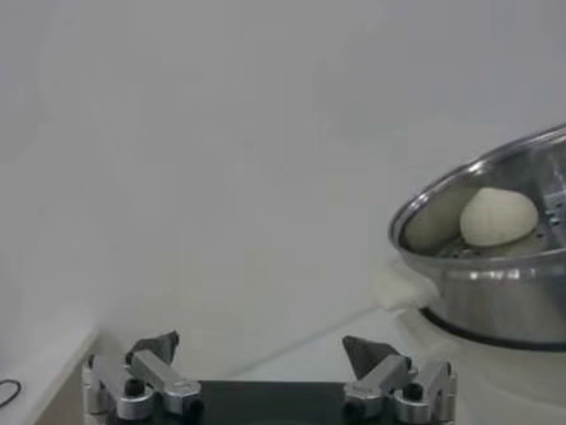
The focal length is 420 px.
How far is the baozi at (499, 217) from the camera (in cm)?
44.9
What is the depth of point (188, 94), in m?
0.669
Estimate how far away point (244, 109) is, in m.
0.671
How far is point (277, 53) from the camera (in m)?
0.650
